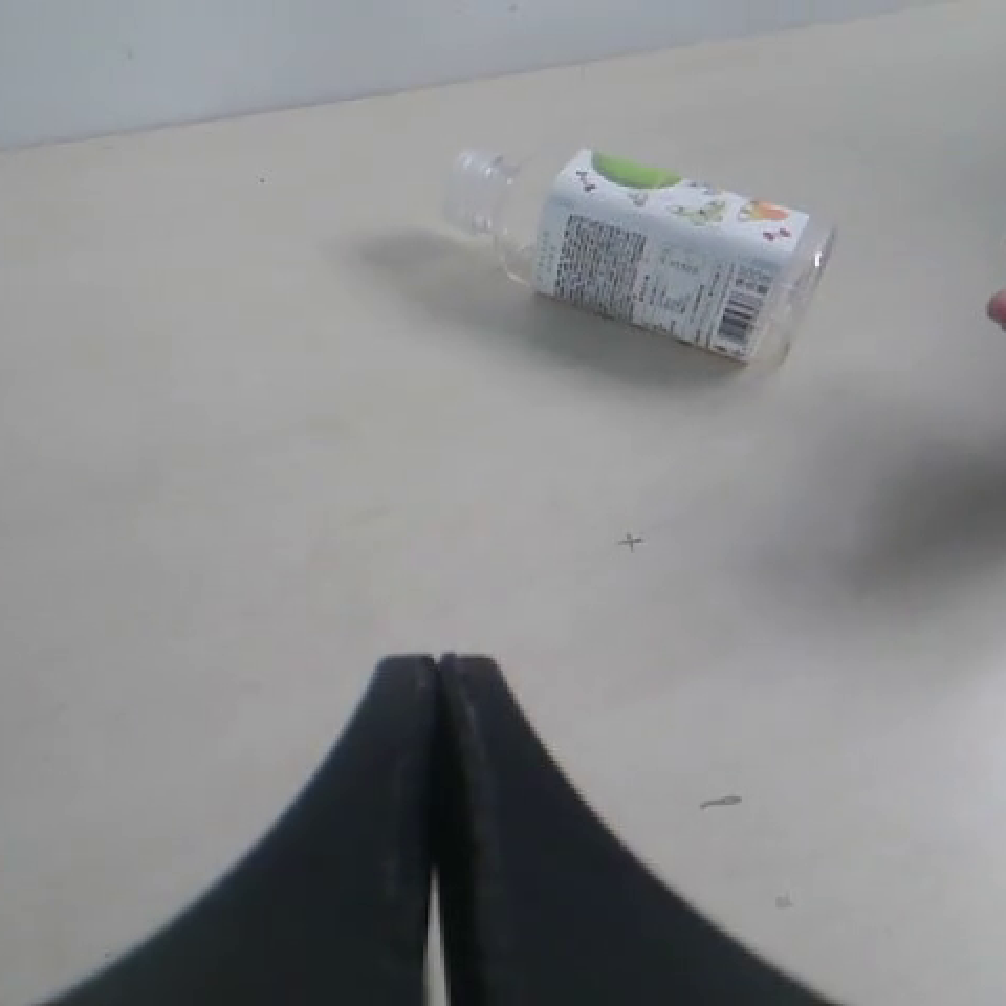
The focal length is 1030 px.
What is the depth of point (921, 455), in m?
0.444
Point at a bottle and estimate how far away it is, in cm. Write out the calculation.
Location: (633, 242)
Endpoints: (451, 180), (809, 299)
Size in pixels = sqrt((809 - 451)^2 + (299 - 180)^2) = 377 px
Actual size: about 17.7 cm
Depth = focal length * actual size / size in pixels = 1030 * 17.7 / 377 = 48.4 cm
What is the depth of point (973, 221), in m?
0.593
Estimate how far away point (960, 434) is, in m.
0.455
